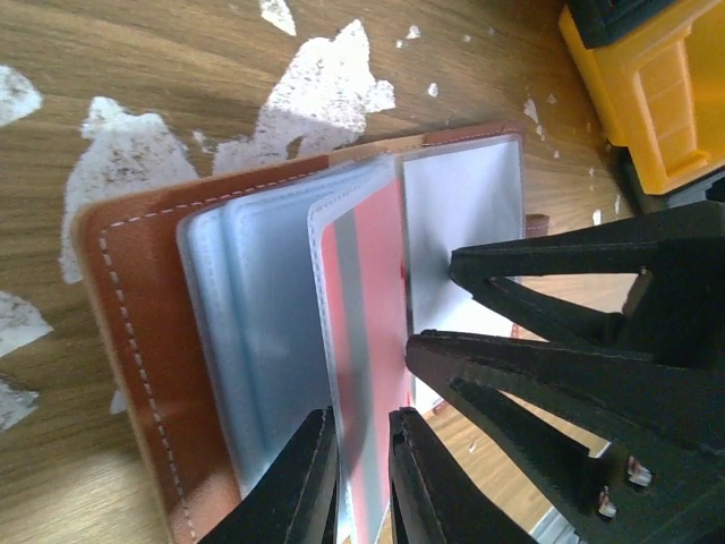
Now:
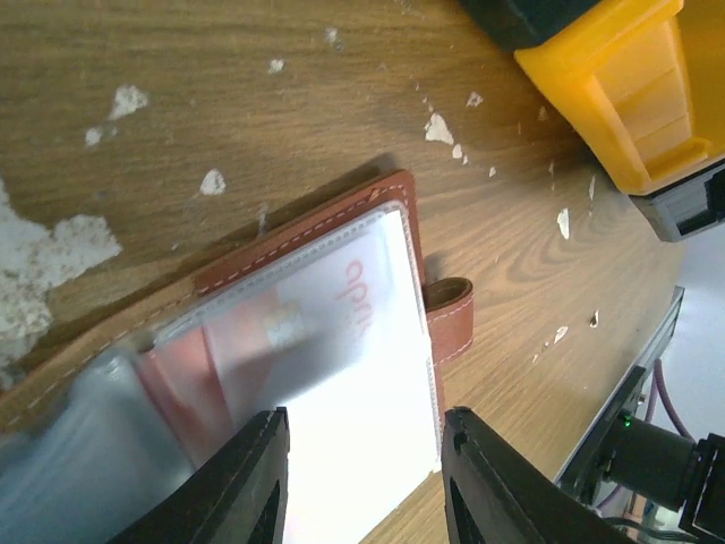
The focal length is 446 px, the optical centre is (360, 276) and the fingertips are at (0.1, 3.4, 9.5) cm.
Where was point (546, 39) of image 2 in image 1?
[612, 41]
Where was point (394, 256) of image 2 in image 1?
[510, 168]
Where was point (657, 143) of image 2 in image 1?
[672, 147]
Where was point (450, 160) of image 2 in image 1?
[534, 133]
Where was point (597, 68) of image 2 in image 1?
[640, 66]
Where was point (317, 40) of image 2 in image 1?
[484, 31]
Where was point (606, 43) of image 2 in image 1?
[647, 48]
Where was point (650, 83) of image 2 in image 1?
[670, 90]
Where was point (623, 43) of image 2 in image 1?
[656, 51]
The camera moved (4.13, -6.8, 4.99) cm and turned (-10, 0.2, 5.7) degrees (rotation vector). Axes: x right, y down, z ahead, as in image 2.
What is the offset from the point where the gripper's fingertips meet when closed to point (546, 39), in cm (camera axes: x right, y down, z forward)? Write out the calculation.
In image 1: (612, 41)
Lens distortion: small
Without the rotation = (612, 41) rotated by (10, -0.2, -5.7) degrees = (610, -97)
Shift in y = -97 - 39 = -136 px
Pixels from centre = -97 - 276 = -373 px
Depth = (focal length · move down - pixels from centre · move ahead) / shift = (446 · (-6.8) - (-373) · 4.99) / (-136) = (-3032.8 - (-1861.27)) / (-136) = -1171.53 / (-136) = 8.6 cm
Right of the camera = (x - centre x) · depth / focal length = (546 - 360) · 8.6 / 446 = 3.6 cm
Down from the camera = (y - centre y) · depth / focal length = (39 - 276) · 8.6 / 446 = -4.6 cm
From the fingertips = (right, down, depth) - fingertips = (3.6, -4.6, 8.6) - (0.1, 3.4, 9.5) = (3.5, -8.0, -0.9) cm
If I closed now, would that point be between the fingertips? no
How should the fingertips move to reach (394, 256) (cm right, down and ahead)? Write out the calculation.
In image 1: (510, 168)
Lens distortion: small
Without the rotation = (510, 168) rotated by (10, -0.2, -5.7) degrees = (502, 66)
Shift in y = 66 - 256 = -190 px
Pixels from centre = 66 - 276 = -210 px
Depth = (focal length · move down - pixels from centre · move ahead) / shift = (446 · (-6.8) - (-210) · 4.99) / (-190) = (-3032.8 - (-1047.9)) / (-190) = -1984.9 / (-190) = 10.4 cm
Right of the camera = (x - centre x) · depth / focal length = (394 - 360) · 10.4 / 446 = 0.8 cm
Down from the camera = (y - centre y) · depth / focal length = (256 - 276) · 10.4 / 446 = -0.5 cm
From the fingertips = (right, down, depth) - fingertips = (0.8, -0.5, 10.4) - (0.1, 3.4, 9.5) = (0.7, -3.9, 0.9) cm
If I closed now, would that point be between the fingertips? no
